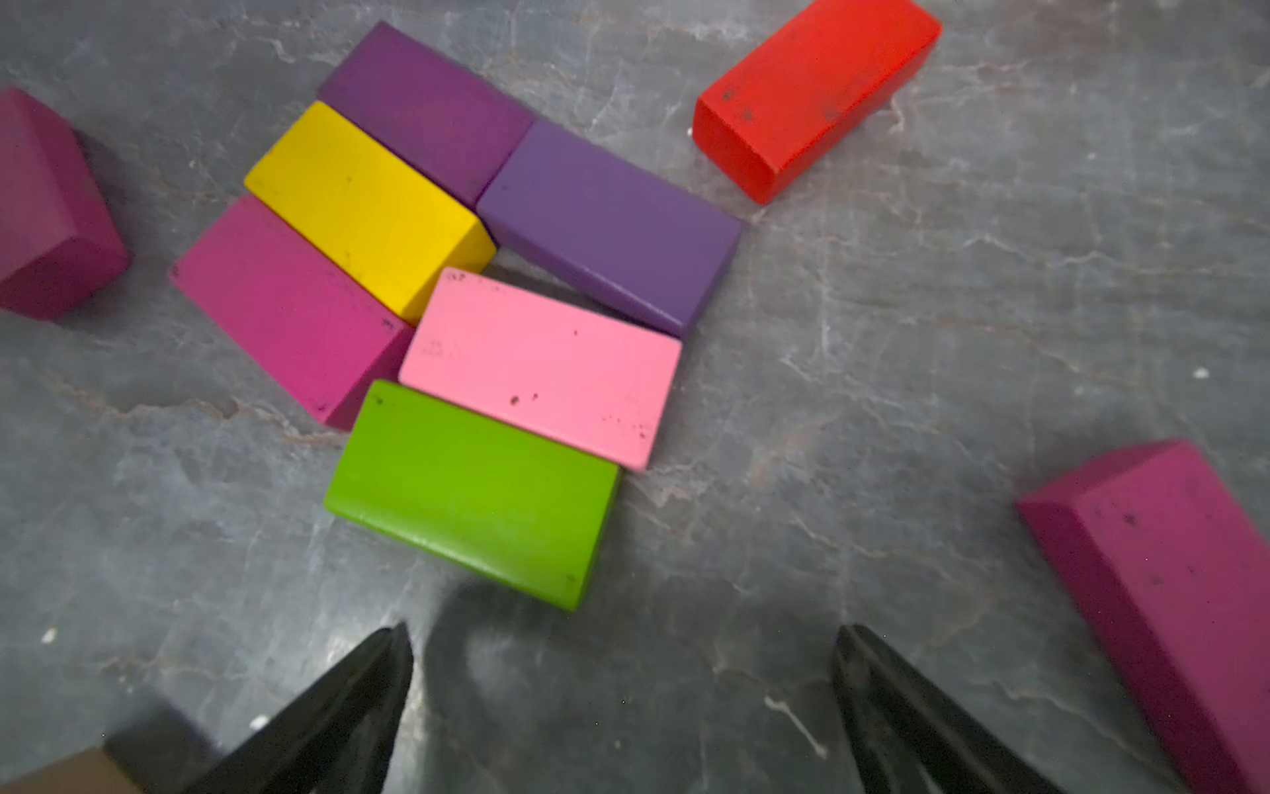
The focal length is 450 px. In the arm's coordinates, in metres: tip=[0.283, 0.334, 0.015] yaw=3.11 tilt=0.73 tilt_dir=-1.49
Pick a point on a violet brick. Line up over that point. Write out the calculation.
Violet brick: at (604, 220)
Spot straight below the gripper: (627, 642)
Offset right in the image ≈ -0.005 m
Offset up in the image ≈ 0.091 m
Image right, in the arm's axes = (cos(yaw), sin(yaw)) = (cos(3.11), sin(3.11)) = (-1.000, 0.032)
Image up, in the arm's axes = (-sin(yaw), cos(yaw)) = (-0.032, -1.000)
Move = offset right × image right + offset up × image up = -0.005 × (-1.000, 0.032) + 0.091 × (-0.032, -1.000) = (0.002, -0.091) m
Goal = tip + move = (0.283, 0.334) + (0.002, -0.091) = (0.285, 0.243) m
Distance to move = √(0.002² + (-0.091)²) = 0.091 m
Lined up before the move (within 0.02 m)? 0.091 ≥ 0.02, so no
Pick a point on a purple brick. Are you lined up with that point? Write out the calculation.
Purple brick: at (425, 104)
Spot straight below the gripper: (627, 642)
Offset right in the image ≈ -0.054 m
Offset up in the image ≈ 0.125 m
Image right, in the arm's axes = (cos(yaw), sin(yaw)) = (cos(3.11), sin(3.11)) = (-1.000, 0.032)
Image up, in the arm's axes = (-sin(yaw), cos(yaw)) = (-0.032, -1.000)
Move = offset right × image right + offset up × image up = -0.054 × (-1.000, 0.032) + 0.125 × (-0.032, -1.000) = (0.050, -0.127) m
Goal = tip + move = (0.283, 0.334) + (0.050, -0.127) = (0.333, 0.207) m
Distance to move = √(0.050² + (-0.127)²) = 0.136 m
Lined up (within 0.02 m)? 0.136 ≥ 0.02, so no
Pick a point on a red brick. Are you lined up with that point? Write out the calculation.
Red brick: at (810, 90)
Spot straight below the gripper: (627, 642)
Offset right in the image ≈ 0.047 m
Offset up in the image ≈ 0.124 m
Image right, in the arm's axes = (cos(yaw), sin(yaw)) = (cos(3.11), sin(3.11)) = (-1.000, 0.032)
Image up, in the arm's axes = (-sin(yaw), cos(yaw)) = (-0.032, -1.000)
Move = offset right × image right + offset up × image up = 0.047 × (-1.000, 0.032) + 0.124 × (-0.032, -1.000) = (-0.051, -0.122) m
Goal = tip + move = (0.283, 0.334) + (-0.051, -0.122) = (0.232, 0.212) m
Distance to move = √((-0.051)² + (-0.122)²) = 0.132 m
Lined up (within 0.02 m)? 0.132 ≥ 0.02, so no
